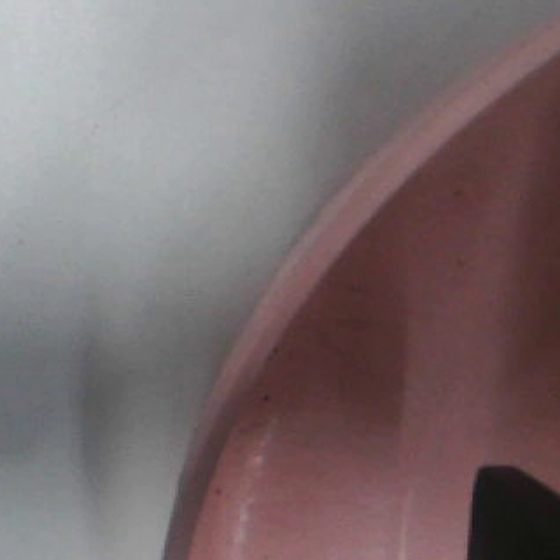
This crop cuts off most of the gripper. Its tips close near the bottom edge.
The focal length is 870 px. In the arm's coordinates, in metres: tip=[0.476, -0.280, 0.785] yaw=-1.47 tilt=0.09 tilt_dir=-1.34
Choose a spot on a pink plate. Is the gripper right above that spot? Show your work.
Pink plate: pixel (482, 307)
Spot straight below the gripper: (168, 448)
Error right in the image ≈ 0.049 m
Error up in the image ≈ 0.025 m
Image right, in the arm's axes = (cos(yaw), sin(yaw)) = (cos(-1.47), sin(-1.47)) = (0.101, -0.995)
Image up, in the arm's axes = (-sin(yaw), cos(yaw)) = (0.995, 0.101)
Move = error right · image right + error up · image up = 0.049 · (0.101, -0.995) + 0.025 · (0.995, 0.101) = (0.030, -0.046) m
Target = tip + move = (0.476, -0.280) + (0.030, -0.046) = (0.506, -0.326) m
Length of the move = √(0.030² + (-0.046)²) = 0.055 m
Lined up (within 0.02 m)? 0.055 ≥ 0.02, so no
